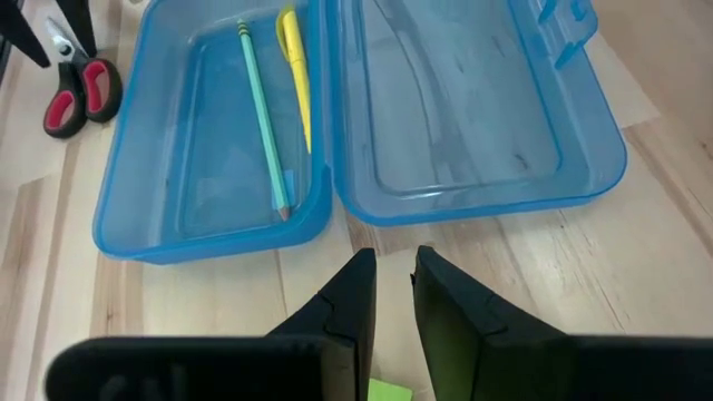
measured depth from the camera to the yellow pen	26 cm
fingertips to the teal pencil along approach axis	18 cm
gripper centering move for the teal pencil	left 9 cm; up 5 cm
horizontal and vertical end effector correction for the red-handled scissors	left 25 cm; up 4 cm
